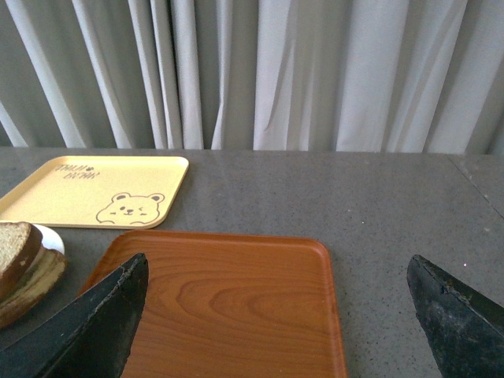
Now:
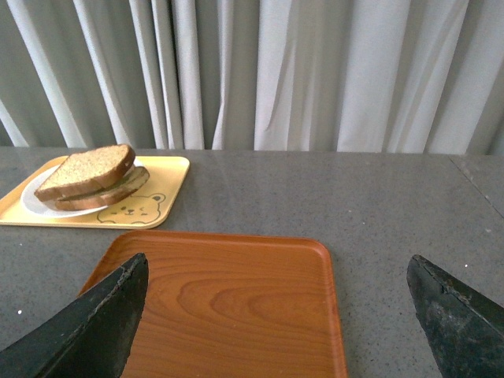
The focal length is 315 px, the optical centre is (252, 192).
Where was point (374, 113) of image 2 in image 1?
[373, 112]
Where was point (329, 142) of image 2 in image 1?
[328, 142]
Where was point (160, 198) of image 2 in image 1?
[159, 197]
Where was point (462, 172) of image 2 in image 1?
[461, 172]
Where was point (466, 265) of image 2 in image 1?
[465, 264]
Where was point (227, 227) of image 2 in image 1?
[226, 227]
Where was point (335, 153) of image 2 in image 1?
[335, 152]
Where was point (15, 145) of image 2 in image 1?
[14, 145]
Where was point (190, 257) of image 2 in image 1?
[190, 256]
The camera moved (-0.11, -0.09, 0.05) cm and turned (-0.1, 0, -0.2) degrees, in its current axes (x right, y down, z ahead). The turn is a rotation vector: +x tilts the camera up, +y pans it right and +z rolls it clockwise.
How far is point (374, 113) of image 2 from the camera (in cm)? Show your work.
Same point in image 1: (373, 112)
Lens distortion: small
With the camera's turn undone = (373, 112) rotated by (0.1, 0, 0.2) degrees = (373, 112)
Parallax in x = 373 − 374 = -1 px, too small to triangulate
Estimated depth ≈ 62.4 cm
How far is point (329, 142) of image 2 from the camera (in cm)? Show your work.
Same point in image 1: (328, 142)
Lens distortion: small
With the camera's turn undone = (328, 142) rotated by (0.1, 0, 0.2) degrees = (328, 142)
Parallax in x = 328 − 329 = -1 px, too small to triangulate
Estimated depth ≈ 70.6 cm
